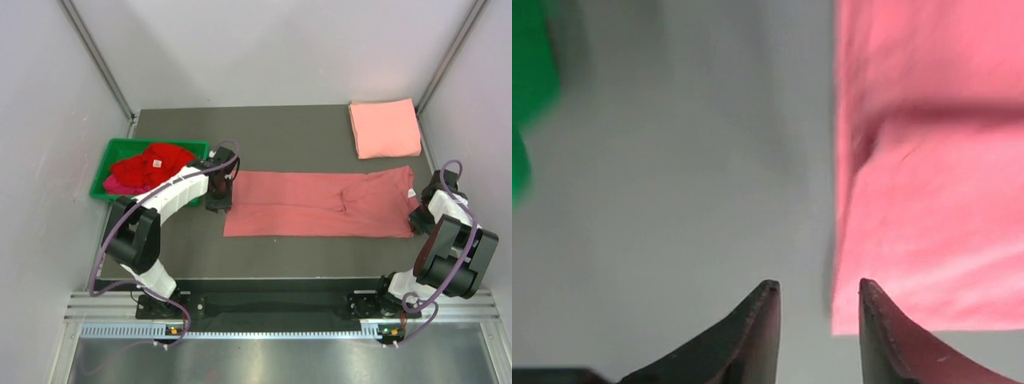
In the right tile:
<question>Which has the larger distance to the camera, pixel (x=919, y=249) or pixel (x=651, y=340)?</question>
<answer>pixel (x=651, y=340)</answer>
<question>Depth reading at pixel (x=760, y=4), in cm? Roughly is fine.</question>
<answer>about 16 cm</answer>
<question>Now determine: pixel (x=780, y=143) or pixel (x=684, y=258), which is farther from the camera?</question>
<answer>pixel (x=684, y=258)</answer>
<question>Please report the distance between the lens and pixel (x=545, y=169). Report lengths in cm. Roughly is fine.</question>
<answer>about 20 cm</answer>
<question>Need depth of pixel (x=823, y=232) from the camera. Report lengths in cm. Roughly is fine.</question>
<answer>about 20 cm</answer>
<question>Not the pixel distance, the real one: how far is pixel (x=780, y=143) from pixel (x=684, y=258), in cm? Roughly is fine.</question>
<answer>about 7 cm</answer>
